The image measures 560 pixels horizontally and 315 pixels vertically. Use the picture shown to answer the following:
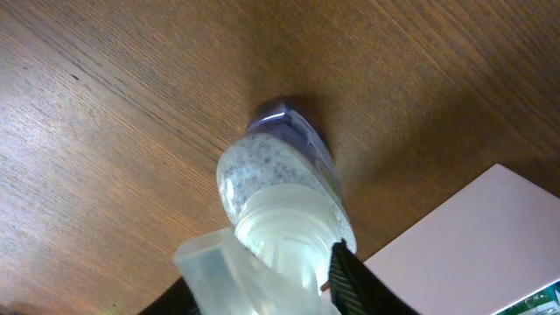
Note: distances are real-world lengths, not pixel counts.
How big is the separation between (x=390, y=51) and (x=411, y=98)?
0.037 meters

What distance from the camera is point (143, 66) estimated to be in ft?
0.693

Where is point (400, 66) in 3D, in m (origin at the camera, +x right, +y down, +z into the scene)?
(0.083, -0.064, 0.197)

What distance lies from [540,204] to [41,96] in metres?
0.361

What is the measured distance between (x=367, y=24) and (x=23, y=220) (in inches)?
13.89

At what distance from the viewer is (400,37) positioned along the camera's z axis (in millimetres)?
191

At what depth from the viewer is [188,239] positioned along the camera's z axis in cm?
26.5

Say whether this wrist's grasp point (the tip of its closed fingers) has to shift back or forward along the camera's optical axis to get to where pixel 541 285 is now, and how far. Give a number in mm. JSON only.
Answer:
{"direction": "forward", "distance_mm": 46}

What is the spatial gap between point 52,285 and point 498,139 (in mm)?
444

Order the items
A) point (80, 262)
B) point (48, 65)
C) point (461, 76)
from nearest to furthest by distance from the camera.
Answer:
point (461, 76), point (48, 65), point (80, 262)

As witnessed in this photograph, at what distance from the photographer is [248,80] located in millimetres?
209

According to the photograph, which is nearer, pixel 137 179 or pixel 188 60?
pixel 188 60

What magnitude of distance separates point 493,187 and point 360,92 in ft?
0.385

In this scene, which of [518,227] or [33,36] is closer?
[518,227]

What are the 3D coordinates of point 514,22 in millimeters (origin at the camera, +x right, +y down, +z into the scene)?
(151, -88, 182)

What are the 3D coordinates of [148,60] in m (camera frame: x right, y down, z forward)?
(-0.098, -0.072, 0.209)

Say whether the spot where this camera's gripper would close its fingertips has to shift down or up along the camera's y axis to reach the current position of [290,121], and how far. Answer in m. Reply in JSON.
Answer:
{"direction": "up", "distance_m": 0.060}

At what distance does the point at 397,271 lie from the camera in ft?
0.721

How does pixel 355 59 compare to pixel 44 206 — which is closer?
pixel 355 59

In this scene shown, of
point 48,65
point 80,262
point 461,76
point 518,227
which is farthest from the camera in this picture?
point 80,262

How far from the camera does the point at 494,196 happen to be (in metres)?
0.196

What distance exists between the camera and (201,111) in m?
0.220

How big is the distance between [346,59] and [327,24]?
0.090 ft

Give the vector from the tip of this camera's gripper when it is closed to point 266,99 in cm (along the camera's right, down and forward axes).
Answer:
(-1.0, -7.8, 11.7)

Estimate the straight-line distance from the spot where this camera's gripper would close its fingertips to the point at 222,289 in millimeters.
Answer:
27

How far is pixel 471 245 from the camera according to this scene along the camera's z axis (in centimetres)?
18.4

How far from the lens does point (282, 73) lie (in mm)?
205
